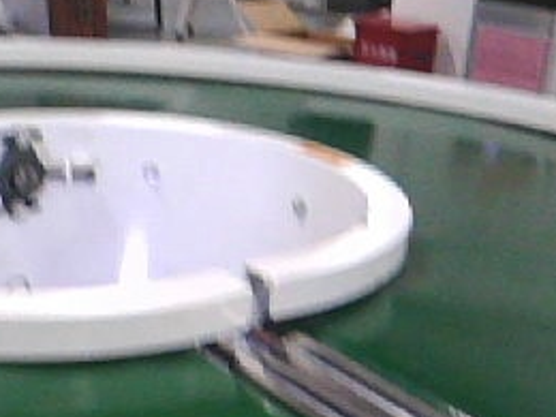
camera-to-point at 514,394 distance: 73.5 cm
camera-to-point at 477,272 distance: 96.2 cm
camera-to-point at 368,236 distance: 89.8 cm
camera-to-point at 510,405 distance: 71.8 cm
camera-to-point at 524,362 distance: 78.7 cm
